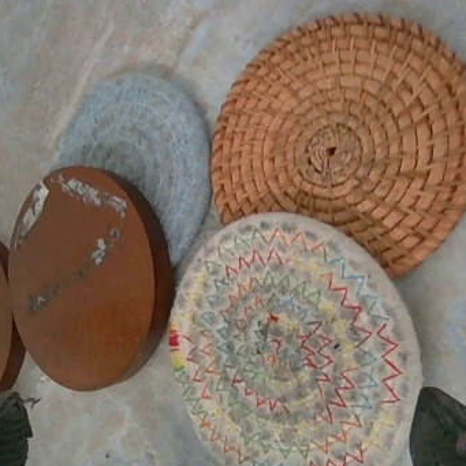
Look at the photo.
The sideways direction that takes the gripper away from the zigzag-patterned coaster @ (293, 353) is left.
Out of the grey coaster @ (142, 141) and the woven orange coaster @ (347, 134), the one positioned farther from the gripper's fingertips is the grey coaster.
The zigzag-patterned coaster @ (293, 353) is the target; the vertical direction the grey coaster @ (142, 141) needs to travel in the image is down.
